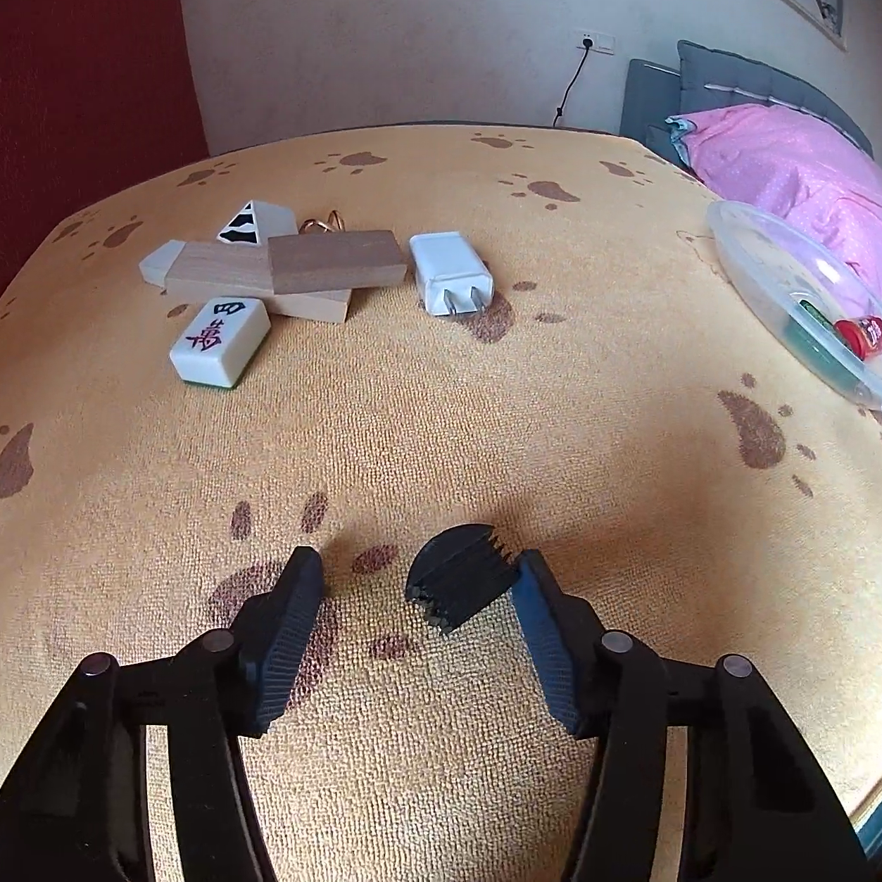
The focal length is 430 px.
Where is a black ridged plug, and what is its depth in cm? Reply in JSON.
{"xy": [462, 578], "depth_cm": 11.0}
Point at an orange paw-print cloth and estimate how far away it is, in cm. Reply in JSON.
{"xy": [485, 418], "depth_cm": 15.8}
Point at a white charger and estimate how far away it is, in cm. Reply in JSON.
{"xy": [450, 274], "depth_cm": 17.5}
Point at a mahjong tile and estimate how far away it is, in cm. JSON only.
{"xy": [221, 344], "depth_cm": 15.6}
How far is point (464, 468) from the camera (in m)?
0.146
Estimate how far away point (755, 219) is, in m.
0.258
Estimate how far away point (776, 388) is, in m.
0.171
